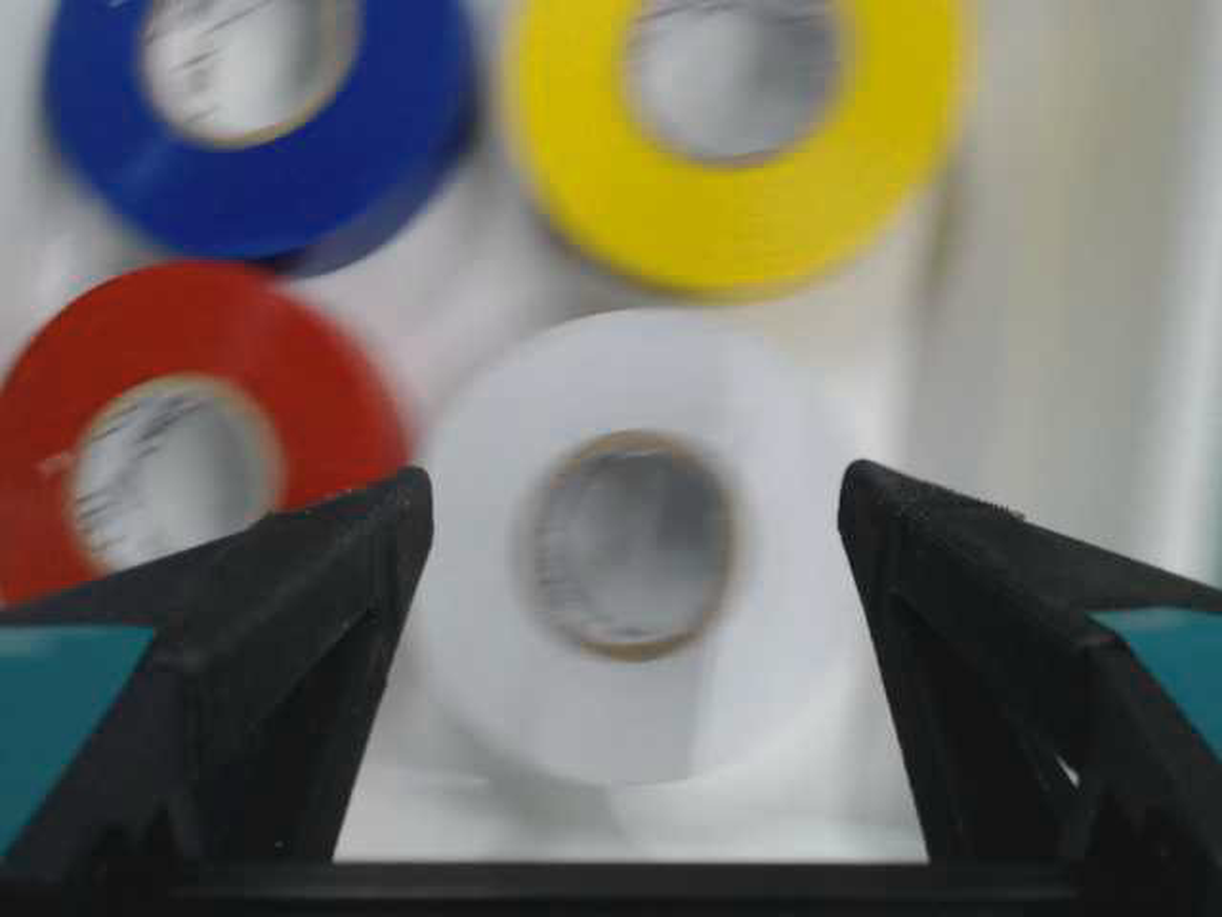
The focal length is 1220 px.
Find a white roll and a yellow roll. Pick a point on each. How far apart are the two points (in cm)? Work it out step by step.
White roll: at (638, 591), depth ≈ 20.2 cm
Yellow roll: at (757, 224), depth ≈ 19.2 cm
Offset across the image ≈ 6.2 cm
Depth offset = 20.2 - 19.2 = 1.0 cm
Total distance = sqrt(offset across the image^2 + depth offset^2) = sqrt(6.2^2 + 1.0^2) = 6.3 cm
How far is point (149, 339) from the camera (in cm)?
20.2
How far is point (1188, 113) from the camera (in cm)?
17.1
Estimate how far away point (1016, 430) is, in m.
0.20
